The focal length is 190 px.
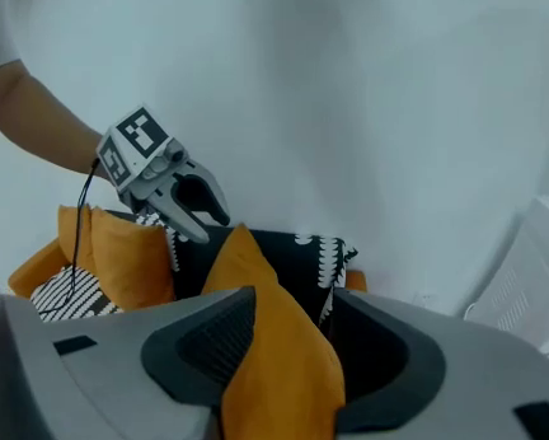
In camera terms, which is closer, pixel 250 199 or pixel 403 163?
pixel 403 163

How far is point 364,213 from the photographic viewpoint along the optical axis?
48.2 centimetres

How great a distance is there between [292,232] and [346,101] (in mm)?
389

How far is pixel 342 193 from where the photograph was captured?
0.474m

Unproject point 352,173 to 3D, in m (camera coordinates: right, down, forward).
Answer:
(0.191, -0.111, 0.435)

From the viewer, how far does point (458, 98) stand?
0.824 feet

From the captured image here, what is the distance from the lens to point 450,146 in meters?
0.313

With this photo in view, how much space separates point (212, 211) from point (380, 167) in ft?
1.244

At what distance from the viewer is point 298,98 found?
1.238 feet

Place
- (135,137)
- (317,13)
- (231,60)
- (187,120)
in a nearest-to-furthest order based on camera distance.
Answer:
(135,137)
(317,13)
(231,60)
(187,120)

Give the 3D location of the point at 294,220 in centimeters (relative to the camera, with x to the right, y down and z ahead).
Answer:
(5.7, 0.3, 56.5)

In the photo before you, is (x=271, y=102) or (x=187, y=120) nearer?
(x=271, y=102)

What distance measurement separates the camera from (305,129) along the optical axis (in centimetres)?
41.2

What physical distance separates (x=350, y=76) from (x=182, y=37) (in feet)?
1.511

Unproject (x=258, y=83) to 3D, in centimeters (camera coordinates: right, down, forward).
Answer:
(-4.4, -31.7, 38.4)

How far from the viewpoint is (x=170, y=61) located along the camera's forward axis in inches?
16.10

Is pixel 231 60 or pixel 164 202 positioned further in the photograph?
pixel 231 60

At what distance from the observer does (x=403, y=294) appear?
599 mm

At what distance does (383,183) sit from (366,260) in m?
0.256

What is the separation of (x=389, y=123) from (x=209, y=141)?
476 mm

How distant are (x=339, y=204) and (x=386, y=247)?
0.668 feet

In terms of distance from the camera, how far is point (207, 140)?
0.514 meters

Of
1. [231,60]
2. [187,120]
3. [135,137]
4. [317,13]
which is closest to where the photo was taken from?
[135,137]
